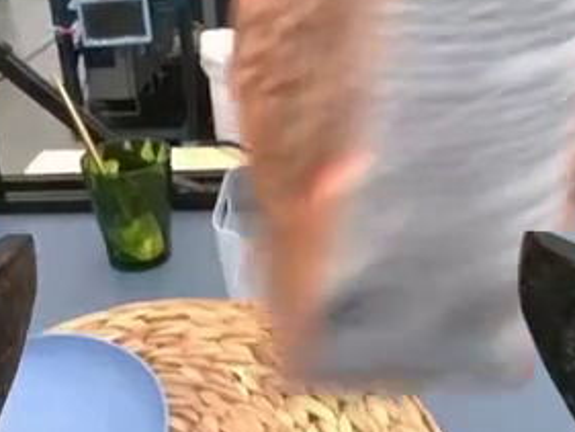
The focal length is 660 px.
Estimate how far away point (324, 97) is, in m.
0.12
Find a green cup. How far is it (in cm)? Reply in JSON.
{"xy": [127, 181], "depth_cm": 61.3}
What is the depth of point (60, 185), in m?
0.81
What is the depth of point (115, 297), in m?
0.60
